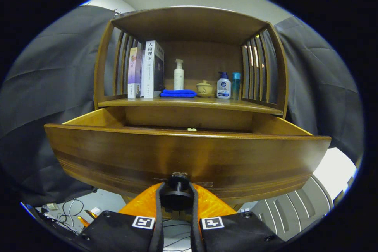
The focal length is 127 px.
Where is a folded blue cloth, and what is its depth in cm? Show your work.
Pixel: (178, 93)
Opposite edges: (160, 93), (196, 93)
Size in pixels = 196 - 160 = 36 px
True size ~ 13.4 cm
Depth = focal length * true size / size in pixels = 127 * 13.4 / 36 = 47.3 cm
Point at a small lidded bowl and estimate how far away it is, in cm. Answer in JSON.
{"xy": [205, 88], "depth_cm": 47.2}
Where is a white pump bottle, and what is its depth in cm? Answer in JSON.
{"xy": [178, 75], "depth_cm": 47.8}
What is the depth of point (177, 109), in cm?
42.1
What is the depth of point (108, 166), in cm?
13.9
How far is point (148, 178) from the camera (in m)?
0.139
